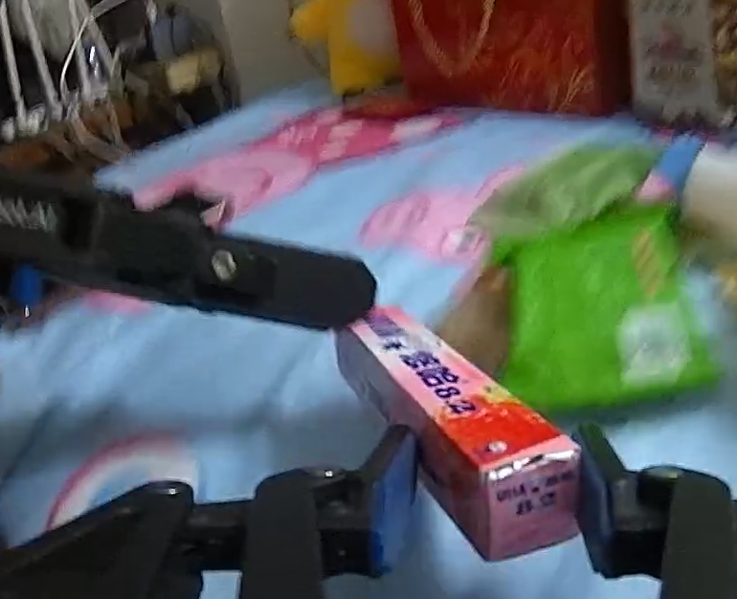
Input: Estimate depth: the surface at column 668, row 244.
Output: 23.0 centimeters
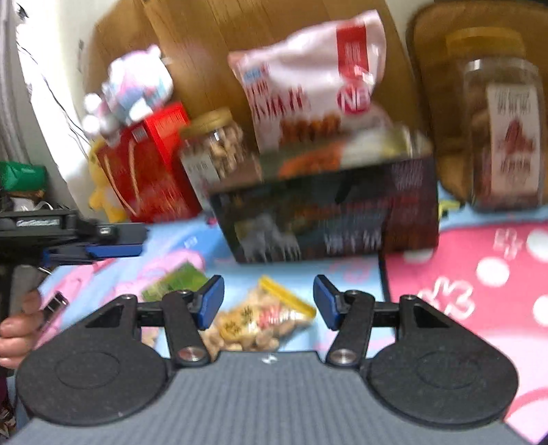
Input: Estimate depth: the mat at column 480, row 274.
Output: 14.3 centimeters
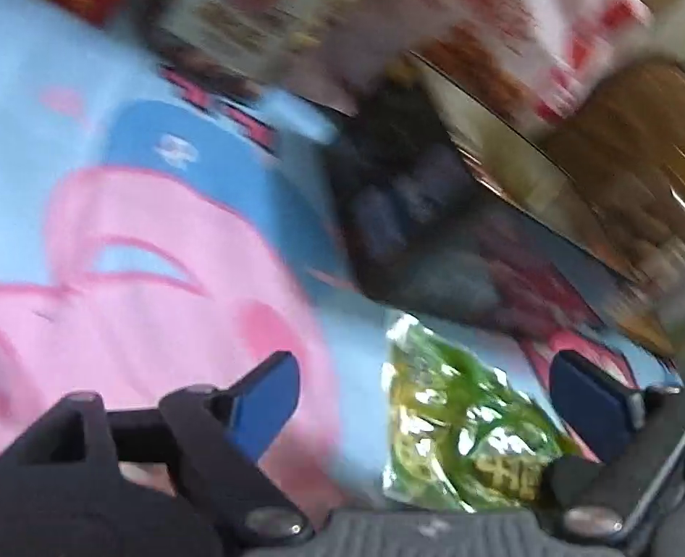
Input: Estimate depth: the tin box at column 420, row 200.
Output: 24.9 centimeters
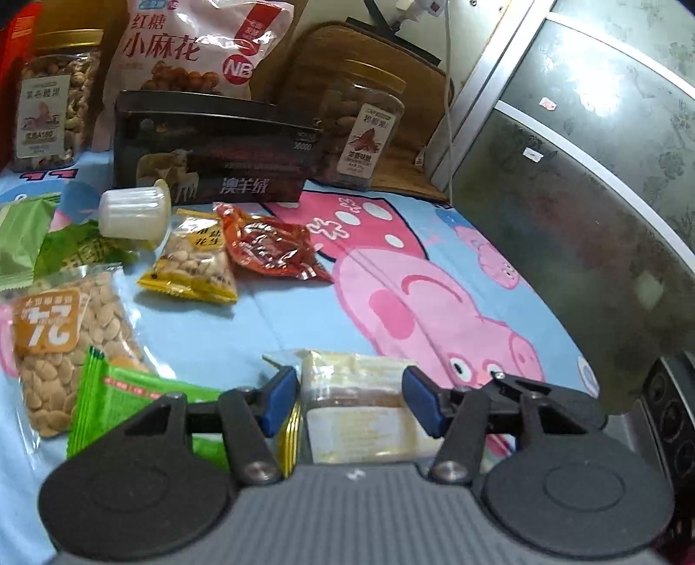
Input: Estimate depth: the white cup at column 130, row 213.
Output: 16.3 centimeters
